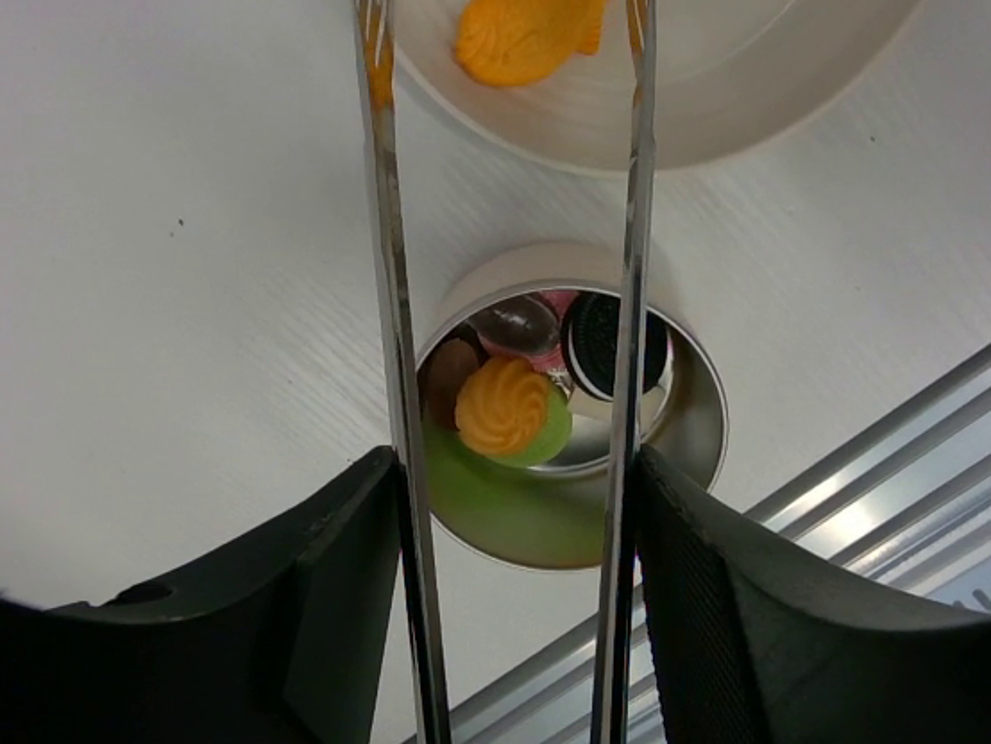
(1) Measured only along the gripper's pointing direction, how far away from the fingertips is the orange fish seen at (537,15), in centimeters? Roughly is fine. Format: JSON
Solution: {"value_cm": 16}
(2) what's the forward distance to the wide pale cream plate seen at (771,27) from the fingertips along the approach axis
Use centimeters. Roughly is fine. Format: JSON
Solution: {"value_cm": 17}
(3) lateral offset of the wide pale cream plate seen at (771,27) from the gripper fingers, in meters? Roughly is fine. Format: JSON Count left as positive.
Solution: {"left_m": -0.09}
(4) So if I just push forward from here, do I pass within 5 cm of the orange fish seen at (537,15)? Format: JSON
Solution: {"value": true}
